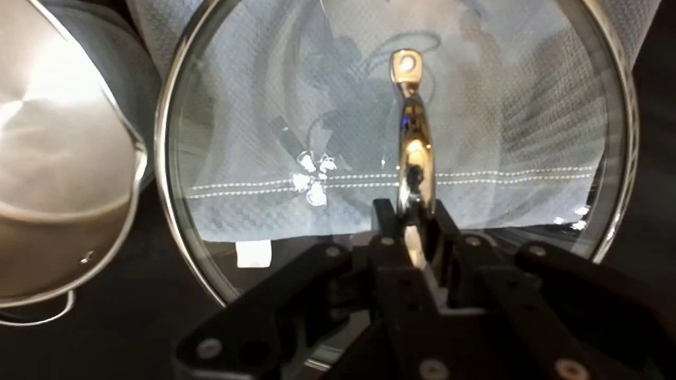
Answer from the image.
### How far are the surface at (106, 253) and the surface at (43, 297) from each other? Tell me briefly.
~5.9 centimetres

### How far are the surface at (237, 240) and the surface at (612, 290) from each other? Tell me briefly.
~34.2 centimetres

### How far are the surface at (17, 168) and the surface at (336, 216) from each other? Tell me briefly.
~29.2 centimetres

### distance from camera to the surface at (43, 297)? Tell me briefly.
28.0 centimetres or so.

